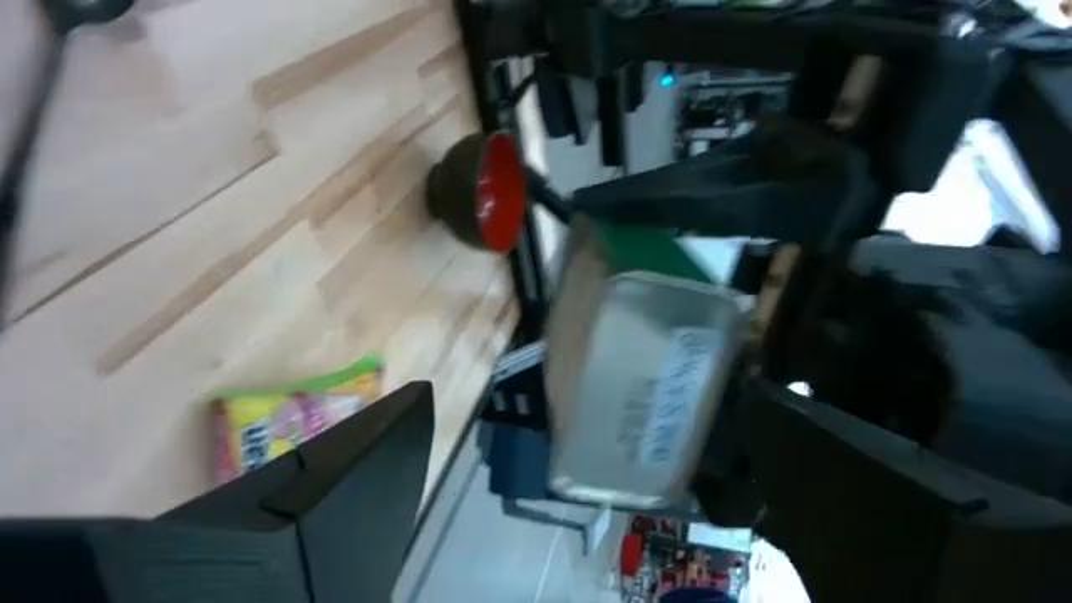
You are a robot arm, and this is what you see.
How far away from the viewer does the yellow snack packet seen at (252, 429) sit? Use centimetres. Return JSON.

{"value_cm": 30.0}

